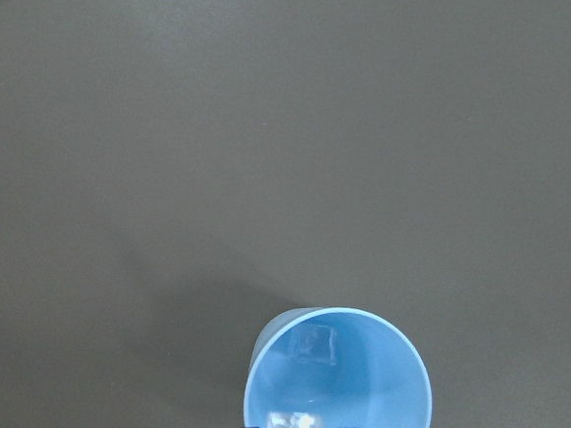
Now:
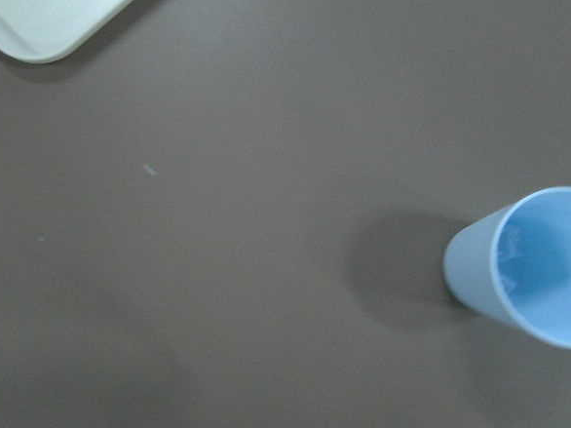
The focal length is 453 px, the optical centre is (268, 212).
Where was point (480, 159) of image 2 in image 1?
[325, 236]
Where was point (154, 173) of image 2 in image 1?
out of view
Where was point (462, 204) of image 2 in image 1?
[294, 283]
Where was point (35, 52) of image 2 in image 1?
out of view
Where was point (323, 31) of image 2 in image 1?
[178, 62]
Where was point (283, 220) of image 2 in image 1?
[86, 271]
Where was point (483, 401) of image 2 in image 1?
out of view
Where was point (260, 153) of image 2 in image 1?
[76, 189]
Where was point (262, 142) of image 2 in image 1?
[80, 177]
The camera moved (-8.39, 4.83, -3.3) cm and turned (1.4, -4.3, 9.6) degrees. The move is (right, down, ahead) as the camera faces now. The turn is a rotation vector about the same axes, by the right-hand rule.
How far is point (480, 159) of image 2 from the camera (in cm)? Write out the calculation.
Same point in image 1: (325, 236)
Lens distortion: small
Without the rotation = (325, 236) rotated by (-1.4, 4.3, -9.6) degrees = (364, 235)
Parallax in x = 364 - 480 = -116 px
Pixels from centre = 364 - 268 = 96 px
Depth = (focal length * move right - pixels from centre * move ahead) / parallax = (453 * (-8.39) - 96 * (-3.3)) / (-116) = (-3800.67 - (-316.8)) / (-116) = -3483.87 / (-116) = 30.0 cm
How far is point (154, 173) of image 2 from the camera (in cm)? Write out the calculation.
Same point in image 1: out of view, so can't triangulate
Depth ≈ 29.2 cm
